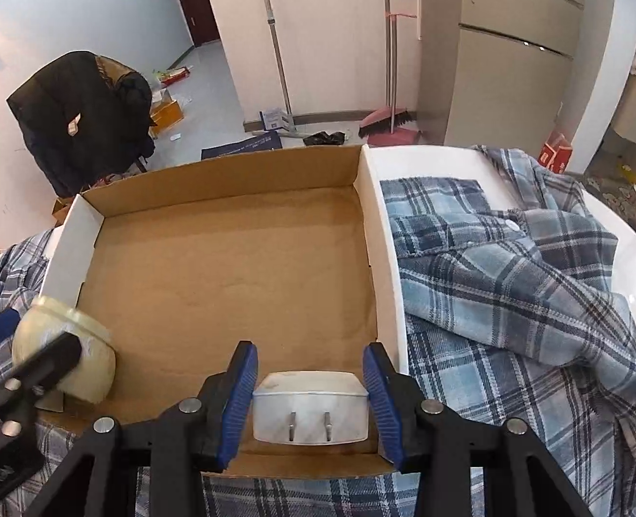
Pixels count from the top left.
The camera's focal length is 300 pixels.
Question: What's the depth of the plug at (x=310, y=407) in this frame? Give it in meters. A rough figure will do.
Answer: About 0.10 m

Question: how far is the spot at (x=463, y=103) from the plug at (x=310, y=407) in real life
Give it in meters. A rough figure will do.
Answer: About 1.19 m

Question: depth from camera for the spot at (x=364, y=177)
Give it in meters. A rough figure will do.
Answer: About 0.18 m

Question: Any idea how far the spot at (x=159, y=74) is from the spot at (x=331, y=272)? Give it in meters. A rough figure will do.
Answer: About 3.27 m

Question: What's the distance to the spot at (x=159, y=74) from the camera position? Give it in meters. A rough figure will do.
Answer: About 2.31 m

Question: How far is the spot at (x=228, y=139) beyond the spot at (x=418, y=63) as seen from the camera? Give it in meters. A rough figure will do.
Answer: About 0.39 m

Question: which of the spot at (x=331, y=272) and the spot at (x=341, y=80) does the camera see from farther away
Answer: The spot at (x=341, y=80)

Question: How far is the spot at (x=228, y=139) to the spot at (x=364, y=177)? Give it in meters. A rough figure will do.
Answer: About 1.60 m

